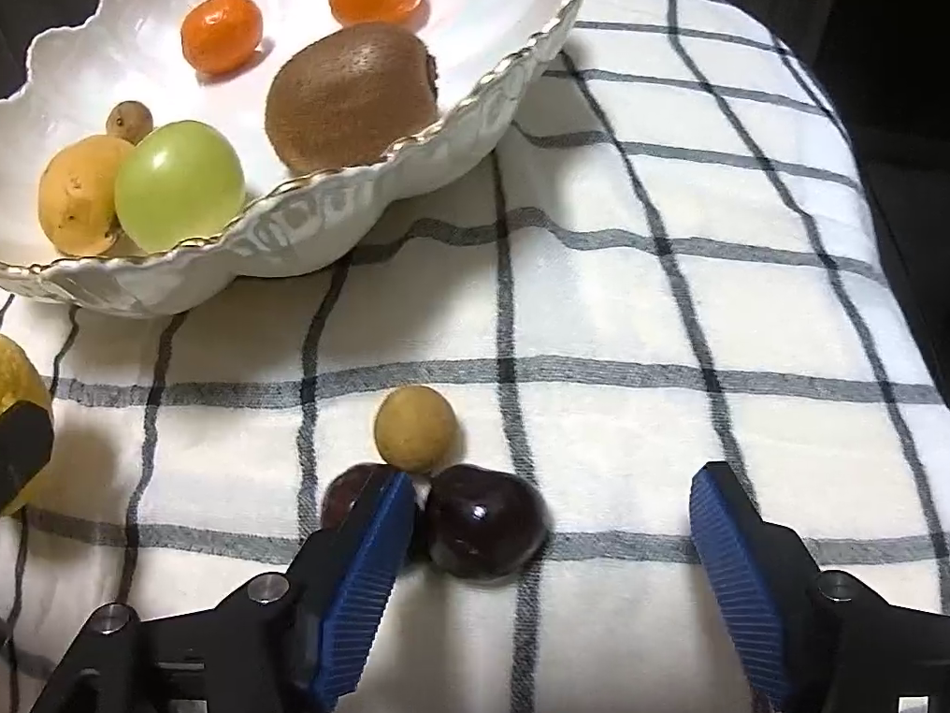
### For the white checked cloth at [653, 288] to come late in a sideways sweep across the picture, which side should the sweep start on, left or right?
left

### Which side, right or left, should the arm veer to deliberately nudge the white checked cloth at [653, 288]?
right

